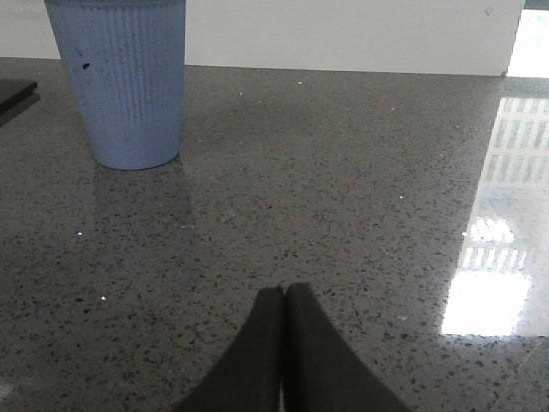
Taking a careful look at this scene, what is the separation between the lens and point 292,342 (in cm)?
8.8

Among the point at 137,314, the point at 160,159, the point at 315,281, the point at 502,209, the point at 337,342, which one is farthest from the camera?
the point at 160,159

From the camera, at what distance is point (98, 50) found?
268mm

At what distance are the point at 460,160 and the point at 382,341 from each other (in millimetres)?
195

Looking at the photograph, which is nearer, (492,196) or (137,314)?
(137,314)

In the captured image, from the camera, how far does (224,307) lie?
0.694ft

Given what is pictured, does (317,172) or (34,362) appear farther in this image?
(317,172)

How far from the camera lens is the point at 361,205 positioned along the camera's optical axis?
289 mm

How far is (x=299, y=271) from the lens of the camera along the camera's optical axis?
0.766ft

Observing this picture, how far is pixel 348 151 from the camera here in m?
0.356

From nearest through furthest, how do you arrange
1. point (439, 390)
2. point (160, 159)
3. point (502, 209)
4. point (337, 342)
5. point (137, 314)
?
point (337, 342)
point (439, 390)
point (137, 314)
point (502, 209)
point (160, 159)

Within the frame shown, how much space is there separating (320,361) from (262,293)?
0.032 meters

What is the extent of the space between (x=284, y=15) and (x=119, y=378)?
16.89 inches

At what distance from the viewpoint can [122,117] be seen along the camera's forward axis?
294 mm

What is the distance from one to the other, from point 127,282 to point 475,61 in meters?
0.455

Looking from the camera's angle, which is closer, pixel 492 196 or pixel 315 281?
pixel 315 281

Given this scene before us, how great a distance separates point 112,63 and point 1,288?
0.424 feet

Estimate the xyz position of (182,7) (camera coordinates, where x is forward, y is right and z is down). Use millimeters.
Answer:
(282, -53, -115)

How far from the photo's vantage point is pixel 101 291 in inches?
8.63

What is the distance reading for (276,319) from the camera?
0.304ft

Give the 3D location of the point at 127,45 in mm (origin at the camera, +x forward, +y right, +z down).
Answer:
(268, -80, -87)

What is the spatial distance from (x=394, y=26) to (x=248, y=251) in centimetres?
36.8

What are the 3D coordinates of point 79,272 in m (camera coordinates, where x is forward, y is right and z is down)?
(0.231, -0.090, 0.030)
